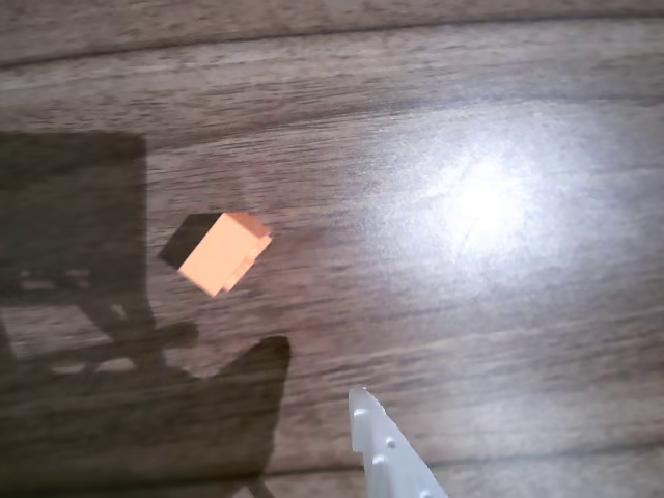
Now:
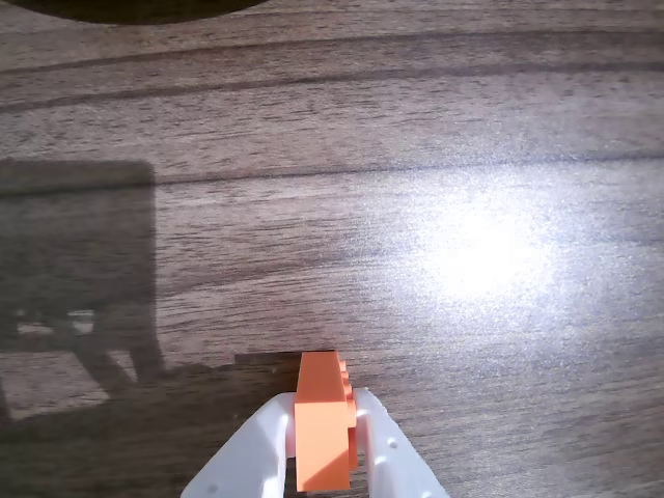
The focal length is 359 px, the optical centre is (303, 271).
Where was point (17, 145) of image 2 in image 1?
out of view
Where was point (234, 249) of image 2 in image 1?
[189, 114]
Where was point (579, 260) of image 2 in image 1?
[508, 117]
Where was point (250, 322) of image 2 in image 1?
[209, 182]
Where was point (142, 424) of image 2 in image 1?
[119, 276]
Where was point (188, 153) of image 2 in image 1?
[138, 20]
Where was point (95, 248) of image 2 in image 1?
[59, 116]
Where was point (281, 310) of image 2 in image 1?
[237, 171]
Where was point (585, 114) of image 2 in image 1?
out of view
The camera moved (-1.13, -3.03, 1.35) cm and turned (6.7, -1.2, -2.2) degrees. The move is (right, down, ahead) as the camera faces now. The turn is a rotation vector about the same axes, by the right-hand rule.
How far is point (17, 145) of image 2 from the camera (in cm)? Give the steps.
Same point in image 1: out of view, so can't triangulate
Estimated depth ≈ 10.4 cm
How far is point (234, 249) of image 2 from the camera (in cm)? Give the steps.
Same point in image 1: (189, 114)
Lens distortion: small
With the camera's turn undone = (189, 114) rotated by (-6.7, 1.2, 2.2) degrees = (207, 159)
Parallax in y = 159 - 249 = -90 px
Pixels from centre = 159 - 271 = -112 px
Depth = (focal length * move down - pixels from centre * move ahead) / parallax = (359 * (-3.03) - (-112) * 1.35) / (-90) = (-1087.77 - (-151.2)) / (-90) = -936.57 / (-90) = 10.4 cm
